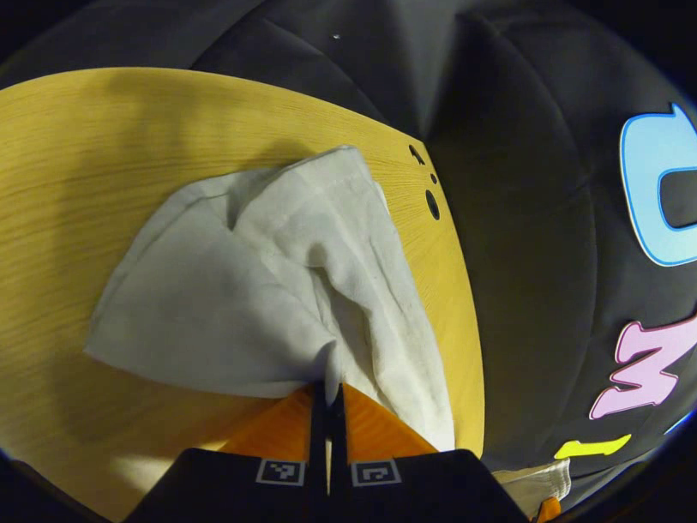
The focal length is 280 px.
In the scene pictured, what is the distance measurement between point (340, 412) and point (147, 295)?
9.4 cm

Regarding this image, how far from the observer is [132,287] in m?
0.079

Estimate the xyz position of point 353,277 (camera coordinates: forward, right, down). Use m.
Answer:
(0.166, 0.003, 0.011)

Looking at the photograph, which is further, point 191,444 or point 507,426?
point 507,426

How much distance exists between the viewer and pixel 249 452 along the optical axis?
0.202 feet

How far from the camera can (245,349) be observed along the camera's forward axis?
0.350ft

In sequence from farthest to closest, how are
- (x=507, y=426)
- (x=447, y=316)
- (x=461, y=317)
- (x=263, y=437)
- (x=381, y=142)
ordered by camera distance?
(x=507, y=426), (x=461, y=317), (x=447, y=316), (x=381, y=142), (x=263, y=437)

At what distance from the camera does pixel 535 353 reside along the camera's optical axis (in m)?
0.475

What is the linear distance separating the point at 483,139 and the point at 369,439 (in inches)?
21.65

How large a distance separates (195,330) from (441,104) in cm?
60.6

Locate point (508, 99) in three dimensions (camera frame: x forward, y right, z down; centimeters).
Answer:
(34.0, 28.9, -32.4)

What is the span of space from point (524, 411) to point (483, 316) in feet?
1.128

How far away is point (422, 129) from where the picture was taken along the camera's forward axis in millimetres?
536

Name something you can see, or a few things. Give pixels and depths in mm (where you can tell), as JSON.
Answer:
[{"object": "trousers", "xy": [261, 297], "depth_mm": 117}, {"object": "tabletop", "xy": [38, 210]}]

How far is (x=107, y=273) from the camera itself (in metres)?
0.072

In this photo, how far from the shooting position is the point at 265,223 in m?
0.131

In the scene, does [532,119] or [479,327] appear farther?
[479,327]

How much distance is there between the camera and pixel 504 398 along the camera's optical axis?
569 mm
